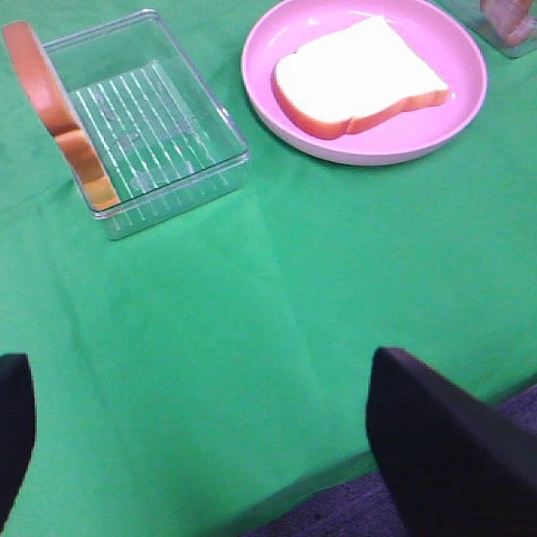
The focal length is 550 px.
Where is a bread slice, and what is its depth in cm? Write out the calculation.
Position in the image: (354, 77)
Edges: (279, 104), (418, 56)
Span in the image = sqrt((418 - 279)**2 + (104 - 56)**2) = 147 px
True span ~ 13.3 cm
Distance from the camera = focal length * true span / span in the image = 550 * 13.3 / 147 = 49.8 cm
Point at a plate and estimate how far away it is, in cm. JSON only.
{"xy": [431, 33], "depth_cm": 52.6}
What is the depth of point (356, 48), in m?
0.507
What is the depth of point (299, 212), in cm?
45.1
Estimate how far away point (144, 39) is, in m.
0.524
